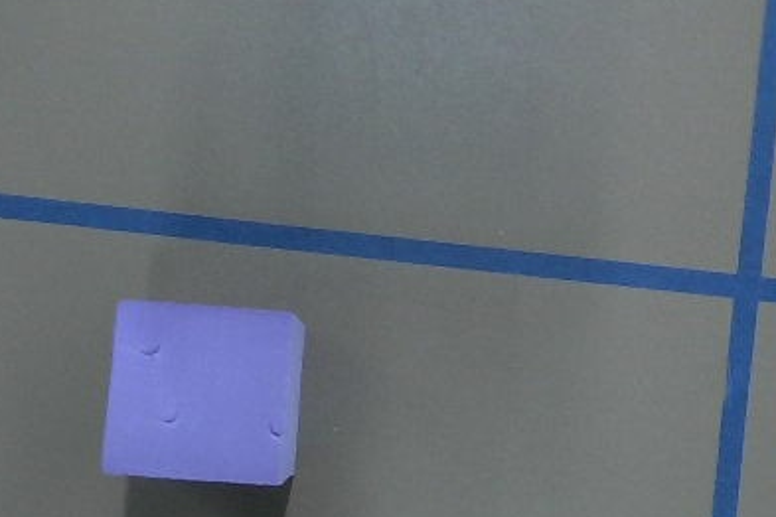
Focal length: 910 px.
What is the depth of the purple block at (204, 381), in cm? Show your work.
Actual size ≈ 5.9 cm
Opposite edges: (196, 482), (210, 307)
Size in the image = √((210 − 196)² + (482 − 307)²) = 176 px
Distance = focal length × actual size ÷ size in the image = 910 × 5.9 ÷ 176 = 30.5 cm
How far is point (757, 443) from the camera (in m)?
0.371
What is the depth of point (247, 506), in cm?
36.8
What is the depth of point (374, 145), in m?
0.375
